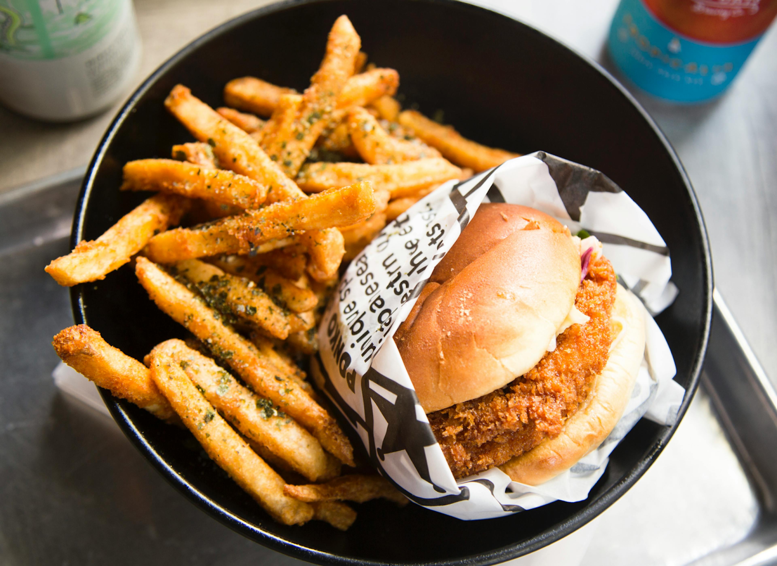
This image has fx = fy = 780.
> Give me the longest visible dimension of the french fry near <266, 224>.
Around 92 mm long.
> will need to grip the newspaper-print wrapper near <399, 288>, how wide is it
I'd put it at 135 mm.
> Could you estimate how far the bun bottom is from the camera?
Roughly 302 mm from the viewpoint.
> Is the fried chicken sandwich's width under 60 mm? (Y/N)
N
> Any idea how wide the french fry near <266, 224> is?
Roughly 12 mm.
